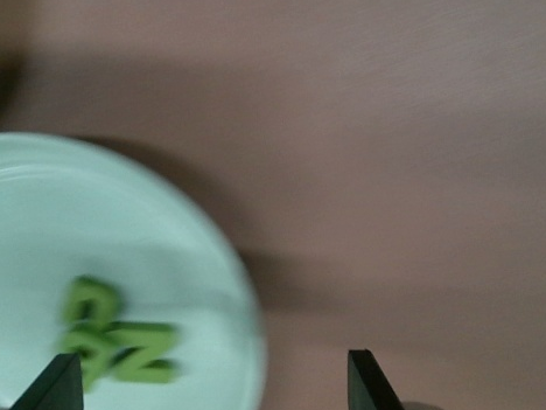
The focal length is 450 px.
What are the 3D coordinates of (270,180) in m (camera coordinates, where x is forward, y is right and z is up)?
(0.207, -0.002, 0.011)

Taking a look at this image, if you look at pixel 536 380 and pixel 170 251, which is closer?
pixel 170 251

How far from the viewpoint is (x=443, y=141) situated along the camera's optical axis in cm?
20.5

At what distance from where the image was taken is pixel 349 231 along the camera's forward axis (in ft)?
0.707

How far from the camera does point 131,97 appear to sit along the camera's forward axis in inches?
7.66

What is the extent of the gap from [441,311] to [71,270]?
0.181 meters

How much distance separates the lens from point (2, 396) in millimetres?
226

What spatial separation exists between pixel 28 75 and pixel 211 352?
0.504ft

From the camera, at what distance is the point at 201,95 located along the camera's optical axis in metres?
0.195

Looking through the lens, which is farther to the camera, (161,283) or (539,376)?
(539,376)

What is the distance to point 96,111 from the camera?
195mm

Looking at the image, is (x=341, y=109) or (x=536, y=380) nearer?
(x=341, y=109)

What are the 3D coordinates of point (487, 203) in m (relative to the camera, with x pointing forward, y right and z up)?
(0.214, 0.099, 0.001)

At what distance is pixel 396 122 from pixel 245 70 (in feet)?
0.230

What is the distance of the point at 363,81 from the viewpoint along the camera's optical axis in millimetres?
197

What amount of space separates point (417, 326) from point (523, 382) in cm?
6.6

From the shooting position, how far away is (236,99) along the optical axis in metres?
0.197

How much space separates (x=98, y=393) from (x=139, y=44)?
0.173m

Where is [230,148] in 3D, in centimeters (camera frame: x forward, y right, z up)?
(20.2, -1.9, 2.5)

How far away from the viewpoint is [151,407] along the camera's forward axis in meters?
0.229

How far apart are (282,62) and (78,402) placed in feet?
0.494
